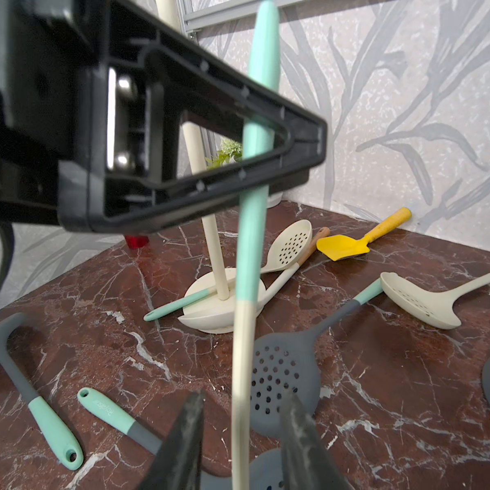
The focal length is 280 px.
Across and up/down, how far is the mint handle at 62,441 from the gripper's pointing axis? left: 19.7 cm, down: 22.6 cm
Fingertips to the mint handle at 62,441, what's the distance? 32.2 cm
